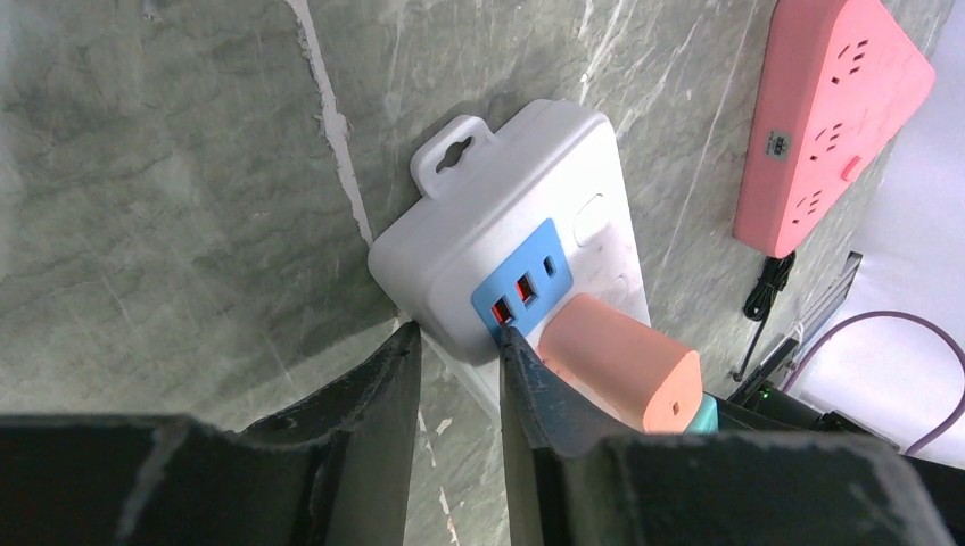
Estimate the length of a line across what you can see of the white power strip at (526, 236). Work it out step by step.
Actual size: about 7.9 cm
Endpoints: (403, 310), (623, 179)
Size in the image = sqrt((623 - 403)^2 + (310 - 179)^2) = 256 px
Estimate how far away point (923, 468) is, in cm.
16.6
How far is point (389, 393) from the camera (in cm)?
9.2
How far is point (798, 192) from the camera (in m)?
0.274
